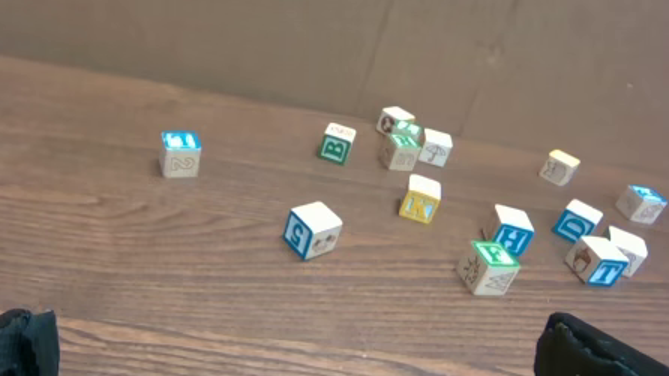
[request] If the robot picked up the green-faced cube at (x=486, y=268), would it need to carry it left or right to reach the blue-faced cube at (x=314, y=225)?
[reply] left
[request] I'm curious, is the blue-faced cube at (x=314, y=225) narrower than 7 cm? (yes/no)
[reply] Yes.
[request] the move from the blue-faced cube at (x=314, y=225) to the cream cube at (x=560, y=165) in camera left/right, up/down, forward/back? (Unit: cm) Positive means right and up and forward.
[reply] [31.1, 4.6, 21.6]
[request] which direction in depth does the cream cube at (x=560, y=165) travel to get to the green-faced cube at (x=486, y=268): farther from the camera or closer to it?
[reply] closer
